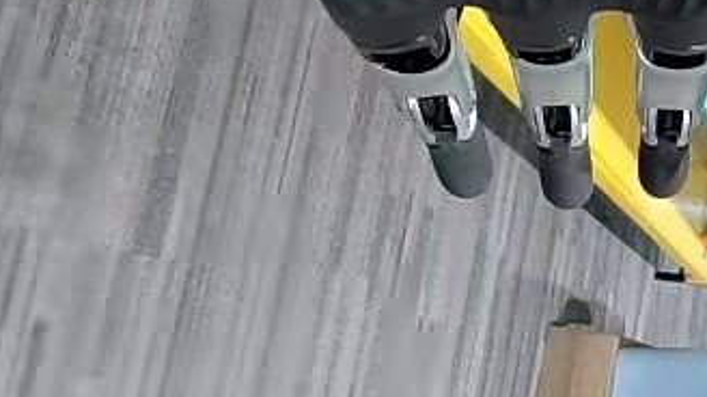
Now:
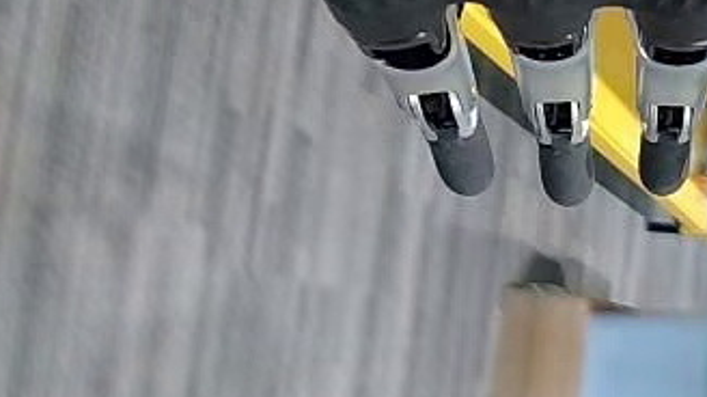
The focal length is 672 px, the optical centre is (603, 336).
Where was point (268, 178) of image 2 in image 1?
[407, 241]
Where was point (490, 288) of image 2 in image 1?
[539, 324]
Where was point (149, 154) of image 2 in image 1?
[343, 226]
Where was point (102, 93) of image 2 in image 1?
[323, 186]
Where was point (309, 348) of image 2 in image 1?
[420, 367]
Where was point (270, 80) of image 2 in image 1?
[415, 172]
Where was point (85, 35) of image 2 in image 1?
[317, 148]
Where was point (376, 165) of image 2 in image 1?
[471, 229]
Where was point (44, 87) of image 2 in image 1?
[293, 183]
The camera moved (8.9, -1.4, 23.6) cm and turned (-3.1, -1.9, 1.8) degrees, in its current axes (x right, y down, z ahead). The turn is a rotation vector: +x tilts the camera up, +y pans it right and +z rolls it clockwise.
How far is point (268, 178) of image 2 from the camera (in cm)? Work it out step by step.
Same point in image 1: (407, 241)
Lens distortion: small
Corrected for the turn = (407, 241) rotated by (3.1, 1.9, -1.8) degrees = (426, 211)
Disparity in x = 426 - 268 = 158 px
Pixels from centre = 426 - 603 = -177 px
Depth = (focal length · move right - pixels from centre · move ahead) / disparity = (672 · 8.9 - (-177) · 23.6) / 158 = (5980.8 - (-4177.2)) / 158 = 10158 / 158 = 64.3 cm
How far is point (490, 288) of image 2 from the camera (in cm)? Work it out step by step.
Same point in image 1: (539, 324)
Lens distortion: small
Corrected for the turn = (539, 324) rotated by (3.1, 1.9, -1.8) degrees = (560, 289)
Disparity in x = 560 - 490 = 70 px
Pixels from centre = 560 - 603 = -43 px
Depth = (focal length · move right - pixels from centre · move ahead) / disparity = (672 · 8.9 - (-43) · 23.6) / 70 = (5980.8 - (-1014.8)) / 70 = 6995.6 / 70 = 99.9 cm
